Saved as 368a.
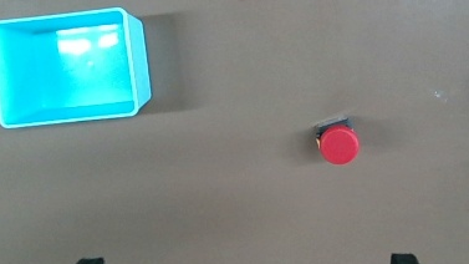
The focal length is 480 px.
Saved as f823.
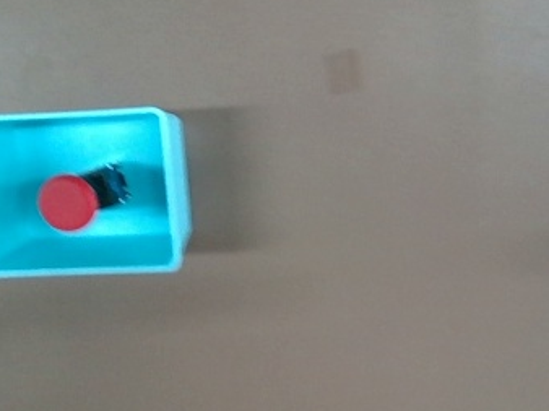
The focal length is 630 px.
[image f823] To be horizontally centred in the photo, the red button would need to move right.
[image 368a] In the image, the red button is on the right.
